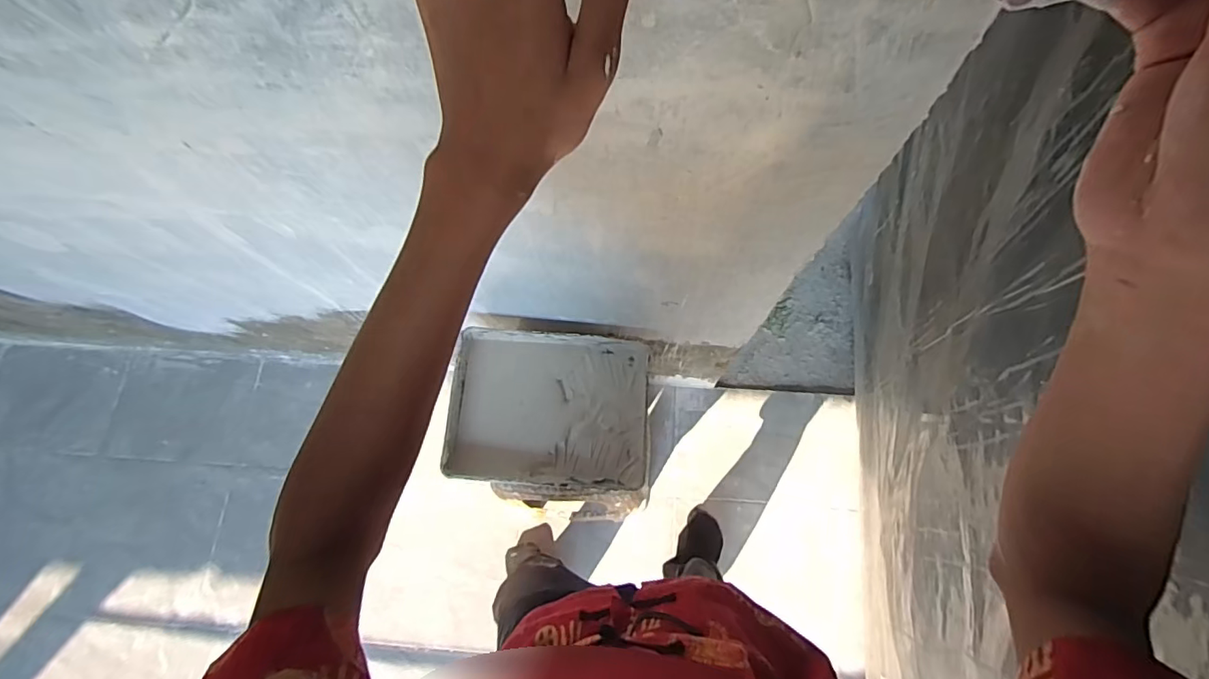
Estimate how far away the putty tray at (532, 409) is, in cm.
98.3
